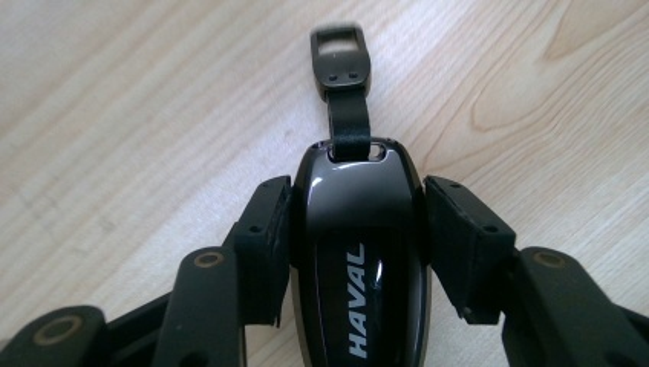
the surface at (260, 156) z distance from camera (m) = 0.139
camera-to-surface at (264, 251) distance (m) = 0.073
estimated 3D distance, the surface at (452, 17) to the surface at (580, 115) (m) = 0.067
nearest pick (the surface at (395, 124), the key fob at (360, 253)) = key fob at (360, 253)
